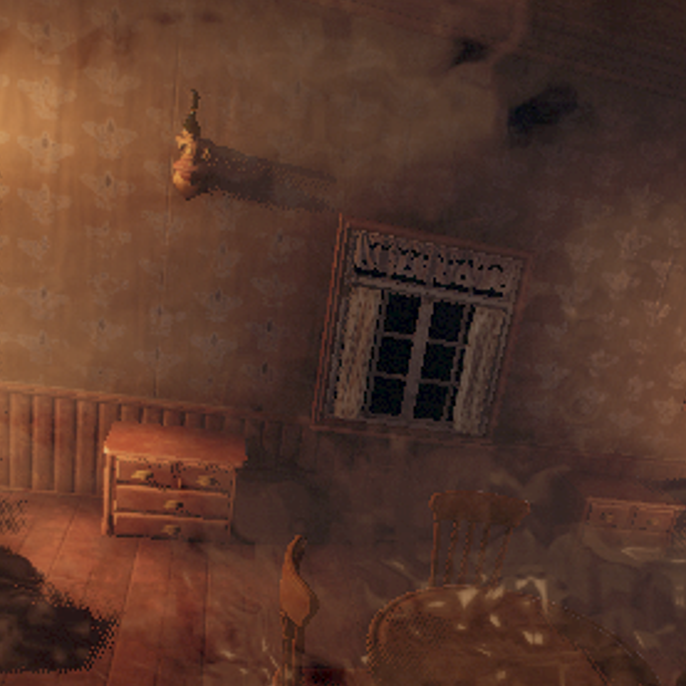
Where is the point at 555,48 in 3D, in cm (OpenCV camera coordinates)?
(157, -207, 615)

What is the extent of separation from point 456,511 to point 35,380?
351 centimetres

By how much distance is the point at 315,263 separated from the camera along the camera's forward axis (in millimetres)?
6299

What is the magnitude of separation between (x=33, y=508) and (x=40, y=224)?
6.73 ft

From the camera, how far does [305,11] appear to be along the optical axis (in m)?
5.96

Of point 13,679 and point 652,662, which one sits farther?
point 652,662

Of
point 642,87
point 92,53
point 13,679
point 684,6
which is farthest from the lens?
point 642,87

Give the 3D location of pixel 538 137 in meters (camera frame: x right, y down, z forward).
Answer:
(1.51, -1.50, 6.31)

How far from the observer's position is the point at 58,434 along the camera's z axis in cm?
628

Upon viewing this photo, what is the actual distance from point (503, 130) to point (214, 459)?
3.26 m

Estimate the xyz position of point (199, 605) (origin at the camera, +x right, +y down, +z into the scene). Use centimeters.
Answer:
(-93, 171, 503)

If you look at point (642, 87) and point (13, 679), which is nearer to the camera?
point (13, 679)

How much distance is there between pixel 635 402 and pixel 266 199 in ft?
11.7

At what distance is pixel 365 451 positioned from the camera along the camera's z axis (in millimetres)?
6615

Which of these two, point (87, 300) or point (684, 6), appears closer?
point (684, 6)

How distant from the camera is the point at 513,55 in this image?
613 cm

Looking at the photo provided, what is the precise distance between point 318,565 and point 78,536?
173 cm

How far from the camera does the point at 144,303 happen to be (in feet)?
20.4

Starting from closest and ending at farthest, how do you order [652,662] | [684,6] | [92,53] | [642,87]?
[684,6]
[652,662]
[92,53]
[642,87]

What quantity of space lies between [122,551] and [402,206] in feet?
10.7

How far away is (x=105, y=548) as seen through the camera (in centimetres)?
563

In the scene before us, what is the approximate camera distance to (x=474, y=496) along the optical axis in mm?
4355

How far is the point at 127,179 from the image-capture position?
19.8ft
